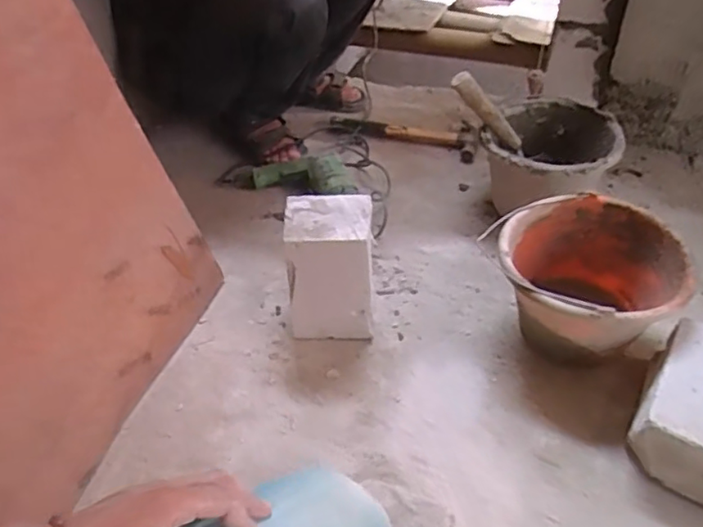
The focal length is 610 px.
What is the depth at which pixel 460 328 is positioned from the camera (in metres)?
0.94

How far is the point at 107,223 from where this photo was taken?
2.633 feet

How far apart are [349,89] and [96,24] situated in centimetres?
55.9

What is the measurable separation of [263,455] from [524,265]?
50.2cm

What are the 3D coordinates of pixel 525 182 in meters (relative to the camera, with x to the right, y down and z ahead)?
(0.285, -0.132, 1.002)

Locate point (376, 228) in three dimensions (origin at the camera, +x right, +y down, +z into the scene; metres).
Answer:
(0.043, -0.061, 1.076)

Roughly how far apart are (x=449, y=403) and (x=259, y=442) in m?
0.26

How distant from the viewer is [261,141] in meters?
1.26

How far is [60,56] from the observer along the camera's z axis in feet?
2.49

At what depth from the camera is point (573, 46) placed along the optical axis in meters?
1.23

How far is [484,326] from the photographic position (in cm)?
94.3

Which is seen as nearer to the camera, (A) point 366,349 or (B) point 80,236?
(B) point 80,236

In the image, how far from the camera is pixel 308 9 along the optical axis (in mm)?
979

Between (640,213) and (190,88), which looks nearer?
(640,213)

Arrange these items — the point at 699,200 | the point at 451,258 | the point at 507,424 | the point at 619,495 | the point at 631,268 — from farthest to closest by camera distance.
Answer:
the point at 699,200 → the point at 451,258 → the point at 631,268 → the point at 507,424 → the point at 619,495

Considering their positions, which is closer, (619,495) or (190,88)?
(619,495)

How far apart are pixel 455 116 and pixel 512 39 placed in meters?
0.34

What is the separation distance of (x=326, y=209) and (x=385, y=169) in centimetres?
43.8

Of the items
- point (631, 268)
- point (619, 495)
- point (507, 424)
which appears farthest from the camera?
point (631, 268)

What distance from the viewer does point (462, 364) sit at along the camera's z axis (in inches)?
34.90

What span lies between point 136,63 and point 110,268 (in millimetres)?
630

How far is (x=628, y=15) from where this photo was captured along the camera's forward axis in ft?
3.78

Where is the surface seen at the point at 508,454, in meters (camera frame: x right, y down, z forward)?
(0.199, 0.243, 0.778)
